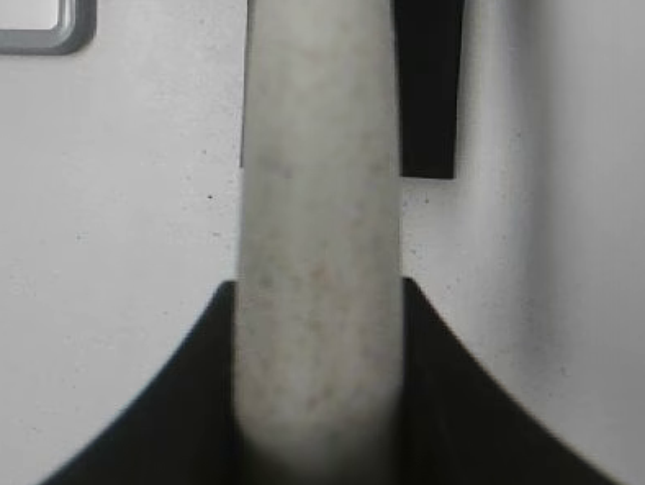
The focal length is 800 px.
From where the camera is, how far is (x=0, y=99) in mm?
304

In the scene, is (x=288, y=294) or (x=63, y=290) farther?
(x=63, y=290)

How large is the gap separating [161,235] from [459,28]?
0.439ft

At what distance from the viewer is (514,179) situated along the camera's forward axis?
11.36 inches

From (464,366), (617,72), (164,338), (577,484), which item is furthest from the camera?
(164,338)

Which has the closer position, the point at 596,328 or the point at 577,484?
the point at 577,484

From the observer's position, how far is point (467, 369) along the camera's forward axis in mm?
95

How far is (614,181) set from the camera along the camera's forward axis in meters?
0.285

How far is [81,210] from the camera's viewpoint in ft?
1.004

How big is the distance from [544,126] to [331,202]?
0.701 ft

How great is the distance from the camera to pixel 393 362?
95 millimetres

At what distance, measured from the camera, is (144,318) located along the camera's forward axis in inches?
12.15

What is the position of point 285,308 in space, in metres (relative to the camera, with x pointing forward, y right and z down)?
(0.090, -0.004, 0.007)

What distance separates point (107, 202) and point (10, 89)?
57 millimetres

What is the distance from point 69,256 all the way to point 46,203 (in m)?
0.022

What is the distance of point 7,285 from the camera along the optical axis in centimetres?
31.2

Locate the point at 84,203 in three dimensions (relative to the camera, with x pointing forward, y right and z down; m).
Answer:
(0.306, -0.090, -0.015)

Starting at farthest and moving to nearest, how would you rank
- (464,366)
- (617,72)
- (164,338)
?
(164,338) > (617,72) > (464,366)

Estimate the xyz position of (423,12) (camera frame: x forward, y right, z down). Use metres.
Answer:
(0.280, 0.036, -0.082)

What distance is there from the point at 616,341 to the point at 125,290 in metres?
0.181

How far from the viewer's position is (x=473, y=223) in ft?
0.958
